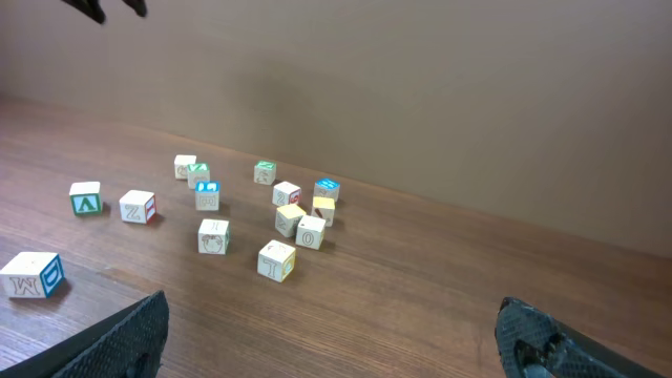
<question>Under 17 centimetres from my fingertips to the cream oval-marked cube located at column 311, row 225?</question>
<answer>no</answer>
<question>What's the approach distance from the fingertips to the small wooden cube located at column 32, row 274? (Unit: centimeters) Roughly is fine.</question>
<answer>approximately 16 centimetres</answer>
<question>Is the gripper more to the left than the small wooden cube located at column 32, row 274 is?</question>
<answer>no</answer>
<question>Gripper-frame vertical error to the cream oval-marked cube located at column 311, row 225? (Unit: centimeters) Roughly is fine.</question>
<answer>down 15 centimetres</answer>
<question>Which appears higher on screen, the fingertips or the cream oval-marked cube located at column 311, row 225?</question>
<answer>the cream oval-marked cube located at column 311, row 225</answer>
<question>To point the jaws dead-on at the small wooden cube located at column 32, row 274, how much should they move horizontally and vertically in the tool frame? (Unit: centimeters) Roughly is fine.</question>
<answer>left 26 centimetres, down 12 centimetres</answer>
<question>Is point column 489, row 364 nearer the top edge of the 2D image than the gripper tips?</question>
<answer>no</answer>
